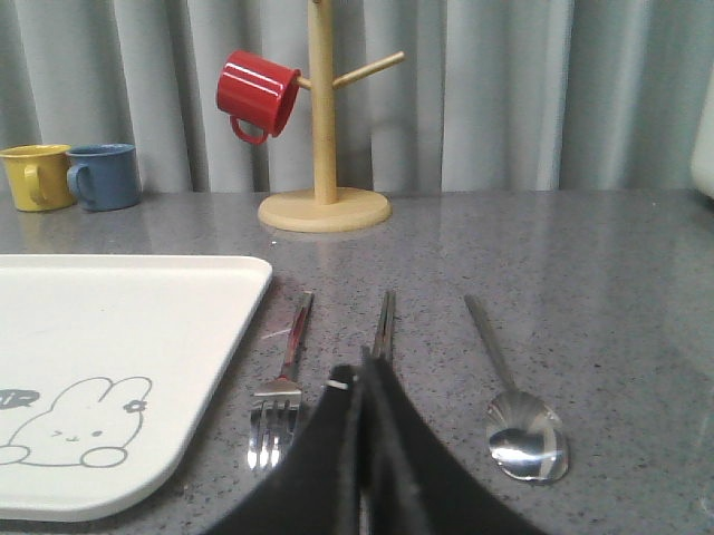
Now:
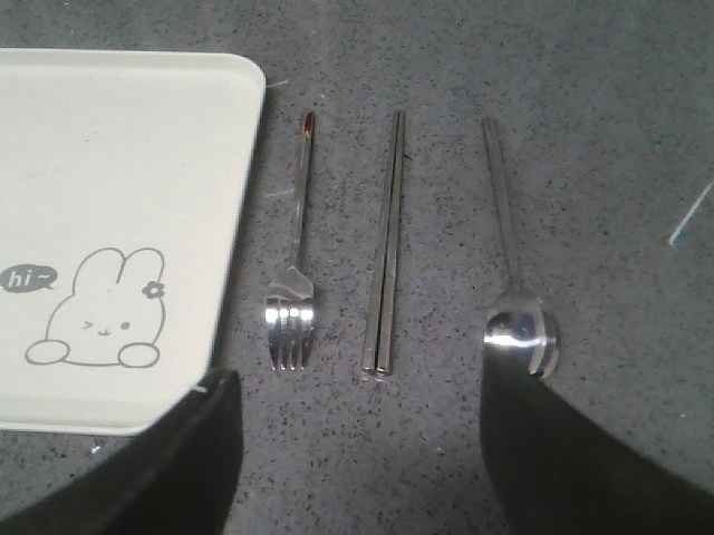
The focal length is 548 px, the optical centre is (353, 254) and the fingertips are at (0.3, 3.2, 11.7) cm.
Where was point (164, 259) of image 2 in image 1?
[152, 384]
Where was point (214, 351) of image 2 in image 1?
[186, 452]
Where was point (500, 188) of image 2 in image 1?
[487, 336]
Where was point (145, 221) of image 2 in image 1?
[141, 359]
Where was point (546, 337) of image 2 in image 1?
[555, 441]
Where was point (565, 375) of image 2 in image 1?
[581, 473]
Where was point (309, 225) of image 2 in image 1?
[302, 361]
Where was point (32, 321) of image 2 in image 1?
[0, 430]
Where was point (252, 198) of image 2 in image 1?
[249, 345]
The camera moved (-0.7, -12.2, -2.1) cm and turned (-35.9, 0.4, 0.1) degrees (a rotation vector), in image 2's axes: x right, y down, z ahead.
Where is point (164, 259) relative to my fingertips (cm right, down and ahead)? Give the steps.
Same point in image 1: (152, 384)
Lens distortion: small
With the camera's turn undone = (152, 384) rotated by (35.9, -0.4, -0.1) degrees = (137, 27)
Disparity in y = 27 − 259 = -232 px
Pixels from centre = 27 − 254 = -227 px
Depth = (focal length × move down − pixels from centre × move ahead) ÷ disparity = (548 × (-12.2) − (-227) × (-2.1)) ÷ (-232) = (-6685.6 − 476.7) ÷ (-232) = -7162.3 ÷ (-232) = 30.9 cm
Right of the camera = (x − centre x) × depth ÷ focal length = (164 − 353) × 30.9 ÷ 548 = -10.7 cm
Down from the camera = (y − centre y) × depth ÷ focal length = (259 − 254) × 30.9 ÷ 548 = 0.3 cm
Offset = (right, down, depth) − fingertips = (-10.7, 0.3, 30.9) − (0.3, 3.2, 11.7) = (-11.0, -2.9, 19.2) cm
If I closed now, would that point be between the fingertips? no
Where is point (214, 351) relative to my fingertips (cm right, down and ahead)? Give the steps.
Same point in image 1: (186, 452)
Lens distortion: small
With the camera's turn undone = (186, 452) rotated by (35.9, -0.4, -0.1) degrees = (185, 97)
Disparity in y = 97 − 351 = -254 px
Pixels from centre = 97 − 254 = -157 px
Depth = (focal length × move down − pixels from centre × move ahead) ÷ disparity = (548 × (-12.2) − (-157) × (-2.1)) ÷ (-254) = (-6685.6 − 329.7) ÷ (-254) = -7015.3 ÷ (-254) = 27.6 cm
Right of the camera = (x − centre x) × depth ÷ focal length = (214 − 353) × 27.6 ÷ 548 = -7.0 cm
Down from the camera = (y − centre y) × depth ÷ focal length = (351 − 254) × 27.6 ÷ 548 = 4.9 cm
Offset = (right, down, depth) − fingertips = (-7.0, 4.9, 27.6) − (0.3, 3.2, 11.7) = (-7.3, 1.7, 15.9) cm
If I closed now, would that point be between the fingertips? no
